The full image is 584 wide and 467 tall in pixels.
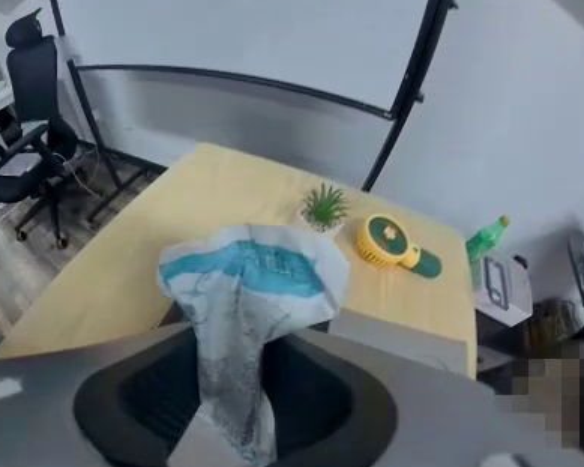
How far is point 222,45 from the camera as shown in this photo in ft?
1.44

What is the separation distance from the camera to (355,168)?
0.94m

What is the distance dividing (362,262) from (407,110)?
0.35 m

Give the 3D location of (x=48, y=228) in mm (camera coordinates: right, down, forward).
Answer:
(-1577, -8, 970)

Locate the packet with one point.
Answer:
(249, 277)

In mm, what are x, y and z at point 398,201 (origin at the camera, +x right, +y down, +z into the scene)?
(472, -134, 987)

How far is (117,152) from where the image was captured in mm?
1299

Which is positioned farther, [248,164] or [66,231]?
[66,231]

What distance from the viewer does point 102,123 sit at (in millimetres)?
1164

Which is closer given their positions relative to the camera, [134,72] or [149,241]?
[149,241]

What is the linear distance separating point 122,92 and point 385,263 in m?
1.50

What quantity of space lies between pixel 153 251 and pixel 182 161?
232mm

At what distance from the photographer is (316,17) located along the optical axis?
360 millimetres

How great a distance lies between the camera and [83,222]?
3.498ft

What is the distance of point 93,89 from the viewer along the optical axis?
3.081ft

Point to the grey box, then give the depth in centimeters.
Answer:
(401,337), 23.5 centimeters

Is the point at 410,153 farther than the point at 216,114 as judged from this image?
No

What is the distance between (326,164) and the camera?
37.98 inches

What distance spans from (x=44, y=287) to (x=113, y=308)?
1.27 m
